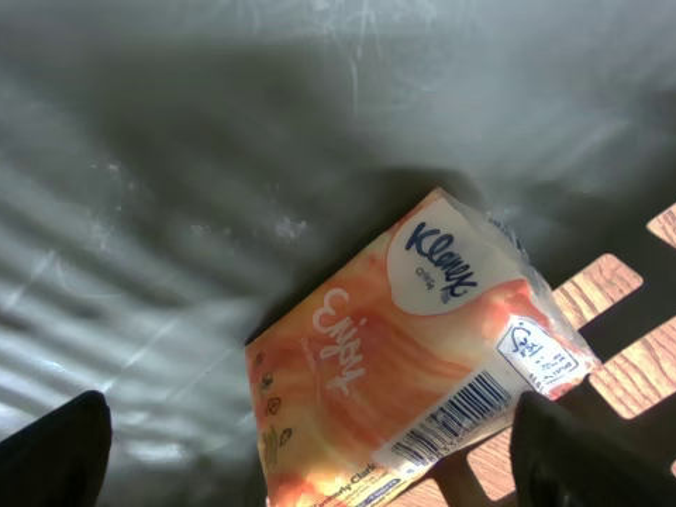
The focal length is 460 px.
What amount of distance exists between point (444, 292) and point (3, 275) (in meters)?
0.106

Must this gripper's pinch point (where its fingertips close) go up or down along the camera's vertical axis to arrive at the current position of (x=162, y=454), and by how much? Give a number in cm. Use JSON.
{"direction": "down", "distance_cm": 3.6}

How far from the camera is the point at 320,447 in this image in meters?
0.100

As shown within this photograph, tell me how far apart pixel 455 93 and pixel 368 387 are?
7.1 centimetres

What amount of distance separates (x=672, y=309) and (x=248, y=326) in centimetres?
10.7

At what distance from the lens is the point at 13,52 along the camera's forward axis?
8.3 cm

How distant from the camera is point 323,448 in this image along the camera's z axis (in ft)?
0.325

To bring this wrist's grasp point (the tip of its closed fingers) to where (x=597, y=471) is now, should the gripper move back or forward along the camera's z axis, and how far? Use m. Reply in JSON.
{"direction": "back", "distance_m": 0.028}

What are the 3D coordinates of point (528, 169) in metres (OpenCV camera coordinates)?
(0.051, -0.023, 0.127)

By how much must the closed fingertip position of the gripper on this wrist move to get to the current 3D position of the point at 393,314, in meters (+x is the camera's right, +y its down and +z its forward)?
(0.021, -0.020, 0.011)

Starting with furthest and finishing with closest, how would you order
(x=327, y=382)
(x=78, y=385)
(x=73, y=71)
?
(x=78, y=385) > (x=327, y=382) > (x=73, y=71)

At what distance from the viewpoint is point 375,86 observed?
0.345 feet

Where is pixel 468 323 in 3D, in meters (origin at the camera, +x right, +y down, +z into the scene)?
(0.026, 0.014, 0.095)

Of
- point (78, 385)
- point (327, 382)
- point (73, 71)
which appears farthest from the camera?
point (78, 385)

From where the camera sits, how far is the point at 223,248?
0.390 feet

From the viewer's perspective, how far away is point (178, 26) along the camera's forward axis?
3.48 inches

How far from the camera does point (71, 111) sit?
0.301ft

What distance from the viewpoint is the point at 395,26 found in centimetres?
9.9

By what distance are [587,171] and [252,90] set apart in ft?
0.306

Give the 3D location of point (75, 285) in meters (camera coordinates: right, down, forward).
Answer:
(-0.068, 0.008, 0.114)

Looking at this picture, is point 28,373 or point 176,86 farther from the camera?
point 28,373

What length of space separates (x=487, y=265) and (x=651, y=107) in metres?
0.068

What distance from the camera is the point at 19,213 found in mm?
100

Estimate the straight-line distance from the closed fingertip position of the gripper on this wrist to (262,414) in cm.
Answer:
2.4

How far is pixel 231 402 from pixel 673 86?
0.505 feet

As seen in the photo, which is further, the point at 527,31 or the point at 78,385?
the point at 78,385
